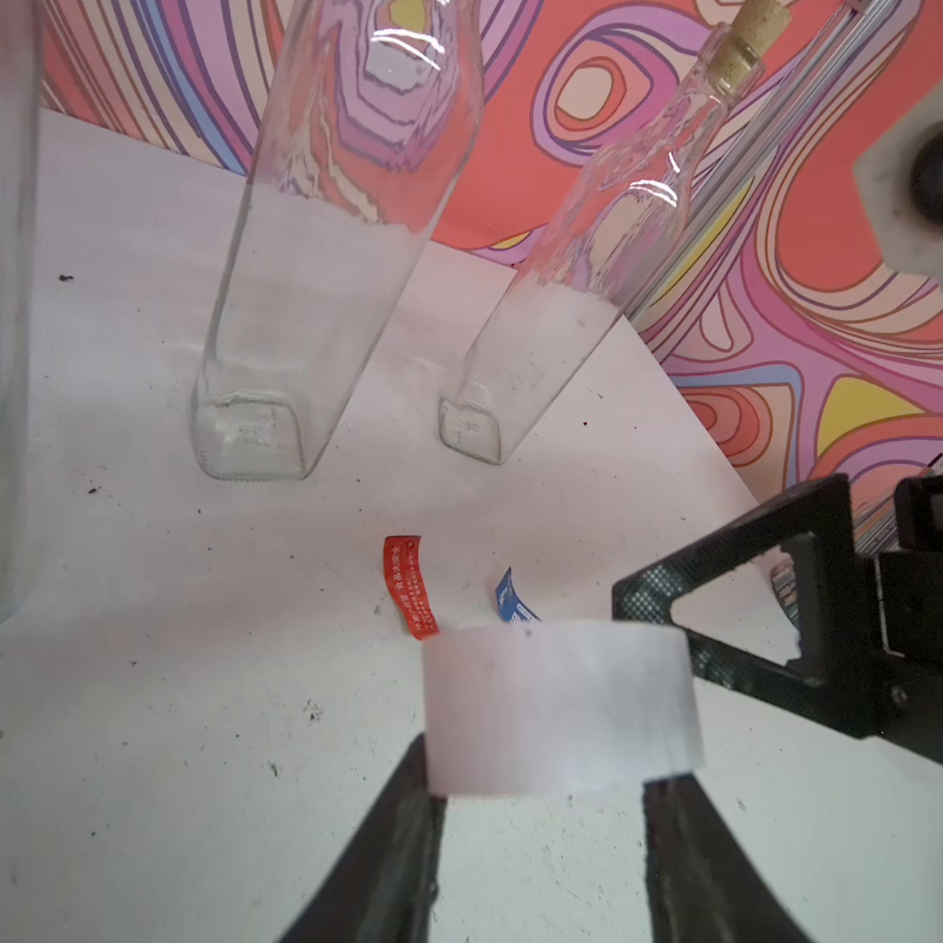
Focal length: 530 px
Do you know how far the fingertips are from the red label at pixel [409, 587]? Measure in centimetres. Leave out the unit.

19.5

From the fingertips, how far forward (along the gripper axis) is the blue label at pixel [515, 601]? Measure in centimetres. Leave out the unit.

18.1

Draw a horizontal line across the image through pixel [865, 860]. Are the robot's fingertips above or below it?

above

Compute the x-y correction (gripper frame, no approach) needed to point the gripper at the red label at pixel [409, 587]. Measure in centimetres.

left: 6.7 and down: 9.2

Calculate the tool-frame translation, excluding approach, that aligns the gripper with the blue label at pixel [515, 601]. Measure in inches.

left: 0.5 and down: 4.8

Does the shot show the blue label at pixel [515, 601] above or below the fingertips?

above

